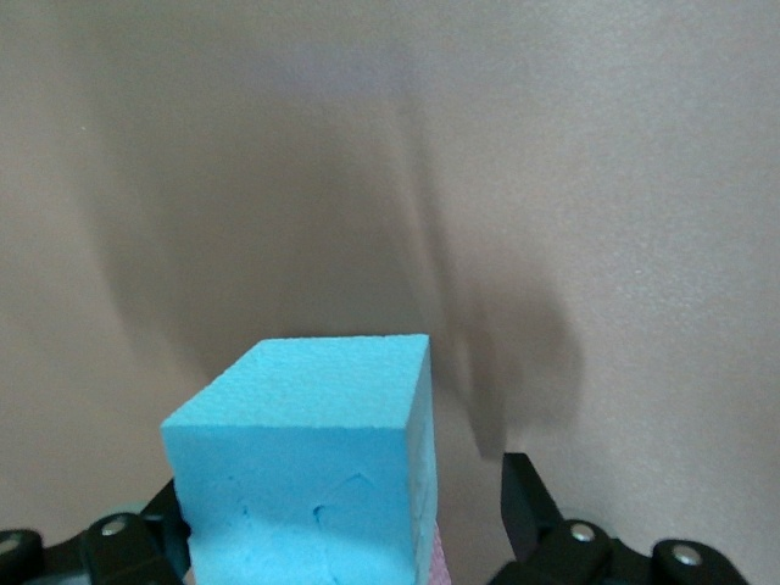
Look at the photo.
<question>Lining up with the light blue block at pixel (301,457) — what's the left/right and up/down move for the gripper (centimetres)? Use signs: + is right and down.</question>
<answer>(-1, -3)</answer>
